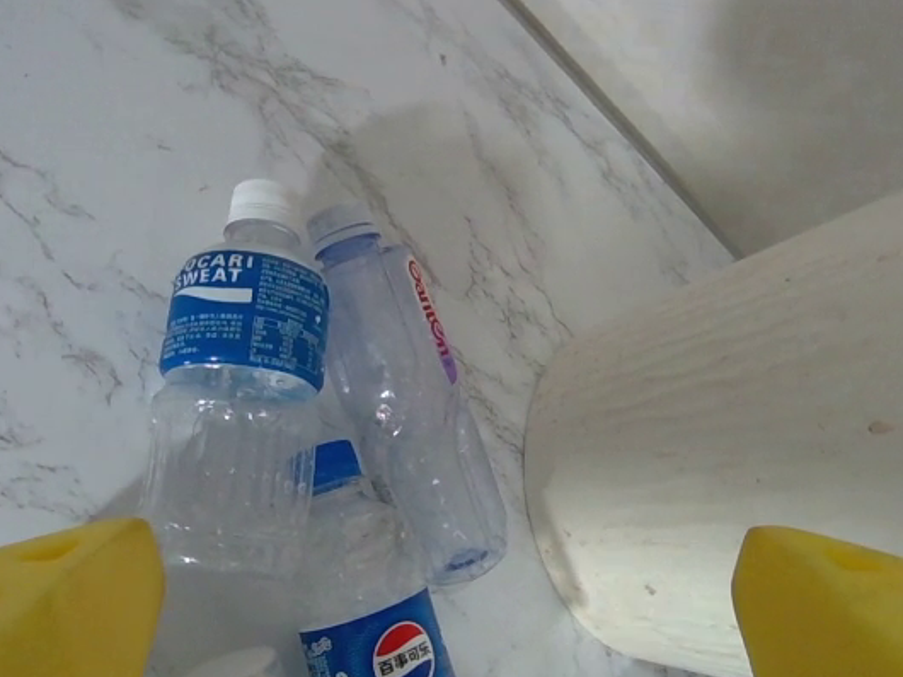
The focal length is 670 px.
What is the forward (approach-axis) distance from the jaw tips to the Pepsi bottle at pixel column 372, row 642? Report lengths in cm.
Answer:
~9.8 centimetres
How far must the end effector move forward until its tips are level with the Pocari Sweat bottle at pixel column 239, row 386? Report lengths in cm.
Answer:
~13.9 centimetres
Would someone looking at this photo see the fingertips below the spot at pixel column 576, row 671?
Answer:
no
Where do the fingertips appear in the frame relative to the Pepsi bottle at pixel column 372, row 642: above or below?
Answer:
above
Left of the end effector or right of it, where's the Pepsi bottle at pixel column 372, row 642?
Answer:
left
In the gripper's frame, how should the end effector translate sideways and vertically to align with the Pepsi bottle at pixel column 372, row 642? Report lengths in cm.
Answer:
left by 2.9 centimetres, then down by 15.1 centimetres
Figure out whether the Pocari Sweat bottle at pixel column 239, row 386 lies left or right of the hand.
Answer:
left
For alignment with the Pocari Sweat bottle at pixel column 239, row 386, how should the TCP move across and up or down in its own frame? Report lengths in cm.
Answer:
left by 7.8 centimetres, then down by 6.2 centimetres
